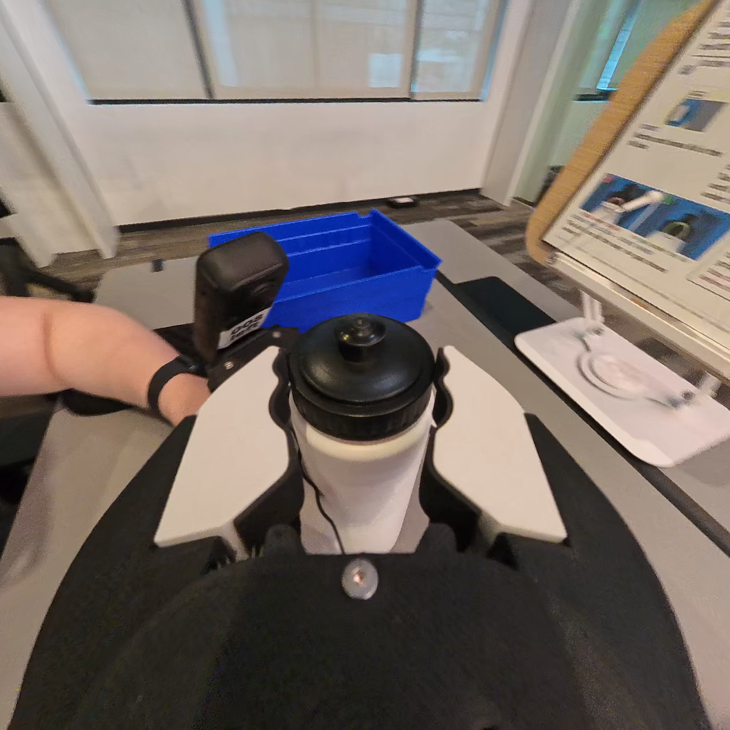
Distance, pixel column 144, row 229 to pixel column 113, row 690? Report lengths in inches. Roughly is fine. Tell me briefly.

approx 122 in

Identify the one closer to the camera: pixel column 538, row 562 or pixel column 531, row 69. Tell me briefly.

Pixel column 538, row 562, by the look of it.

Range to pixel column 258, row 210? Report lengths in inches. Roughly is fine. Tell me briefly.

Somewhere near 103 in.

Could you tell me how far apart pixel column 531, row 69 and pixel column 162, row 700 really are? Report lengths in inches. Roughly is fine. Tell me briefly.

Best guess: 147 in.

